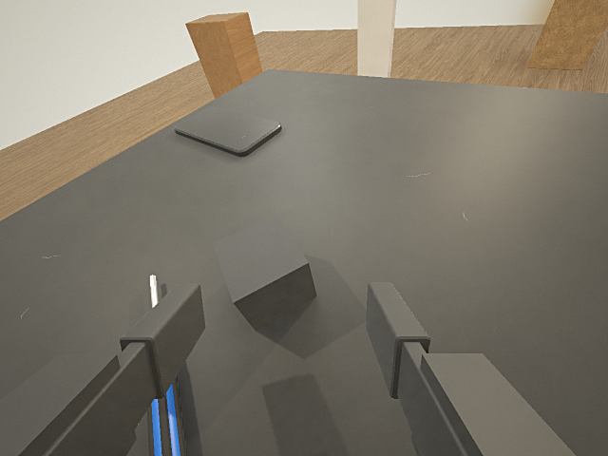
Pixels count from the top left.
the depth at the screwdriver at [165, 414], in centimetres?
Roughly 12 centimeters.
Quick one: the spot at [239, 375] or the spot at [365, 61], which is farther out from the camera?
The spot at [365, 61].
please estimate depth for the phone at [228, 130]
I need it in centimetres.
Roughly 31 centimeters.
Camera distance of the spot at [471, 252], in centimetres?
Roughly 16 centimeters.
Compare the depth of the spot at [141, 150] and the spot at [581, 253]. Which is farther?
The spot at [141, 150].
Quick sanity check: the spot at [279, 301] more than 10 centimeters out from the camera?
Yes.
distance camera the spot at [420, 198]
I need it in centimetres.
Roughly 20 centimeters.
